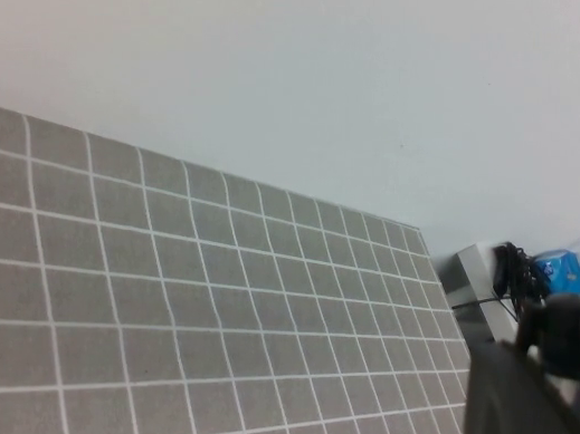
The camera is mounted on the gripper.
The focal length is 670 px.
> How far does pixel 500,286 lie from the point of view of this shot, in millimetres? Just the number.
1025
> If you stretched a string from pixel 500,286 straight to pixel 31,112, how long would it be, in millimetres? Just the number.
753
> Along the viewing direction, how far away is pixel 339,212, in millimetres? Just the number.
810
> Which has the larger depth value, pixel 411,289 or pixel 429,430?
pixel 411,289
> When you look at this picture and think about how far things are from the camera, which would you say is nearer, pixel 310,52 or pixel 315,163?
pixel 310,52
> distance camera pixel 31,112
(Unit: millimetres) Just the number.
500
